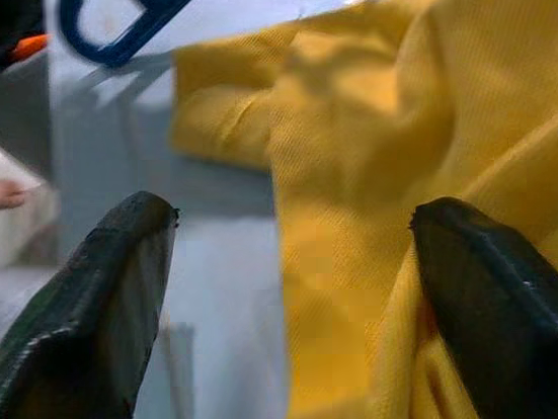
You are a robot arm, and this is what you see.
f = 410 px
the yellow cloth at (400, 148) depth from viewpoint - 4.5in.
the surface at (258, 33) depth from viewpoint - 5.8in.
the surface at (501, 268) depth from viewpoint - 2.7in.
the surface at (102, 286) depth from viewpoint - 2.4in.
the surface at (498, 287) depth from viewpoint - 2.6in.
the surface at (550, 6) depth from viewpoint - 3.5in.
